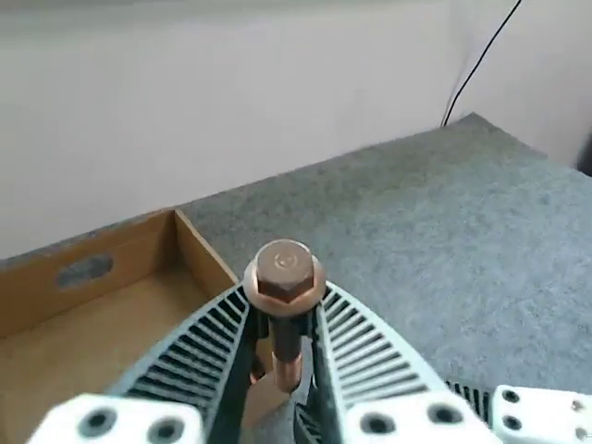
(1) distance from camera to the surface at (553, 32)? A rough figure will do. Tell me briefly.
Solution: I'd say 69 cm.
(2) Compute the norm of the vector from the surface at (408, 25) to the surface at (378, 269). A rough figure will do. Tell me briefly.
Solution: roughly 32 cm
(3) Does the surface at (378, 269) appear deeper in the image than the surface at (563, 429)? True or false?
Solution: true
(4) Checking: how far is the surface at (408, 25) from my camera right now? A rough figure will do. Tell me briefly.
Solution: 52 cm or so.
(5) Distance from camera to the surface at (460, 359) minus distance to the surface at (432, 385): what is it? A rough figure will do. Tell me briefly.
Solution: Estimated 27 cm.
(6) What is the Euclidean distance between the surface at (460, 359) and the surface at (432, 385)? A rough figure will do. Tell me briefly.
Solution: My estimate is 30 cm.
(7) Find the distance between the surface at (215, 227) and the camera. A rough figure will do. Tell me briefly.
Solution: 46 cm or so.
